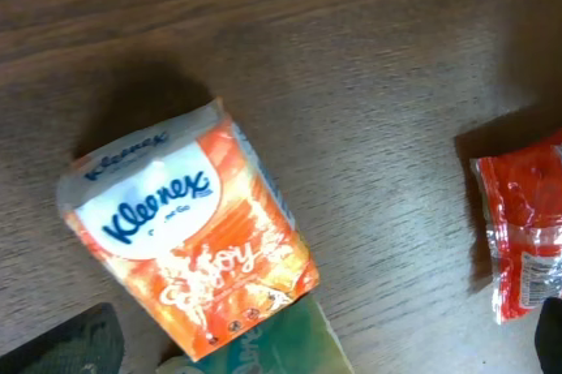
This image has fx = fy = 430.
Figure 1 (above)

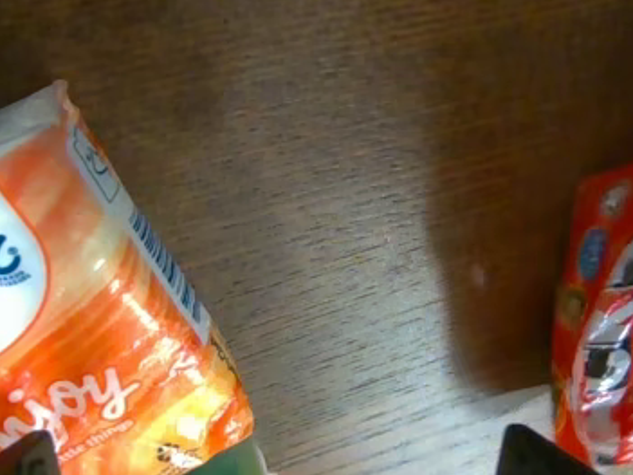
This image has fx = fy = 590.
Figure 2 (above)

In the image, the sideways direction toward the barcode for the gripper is left.
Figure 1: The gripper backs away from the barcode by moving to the left.
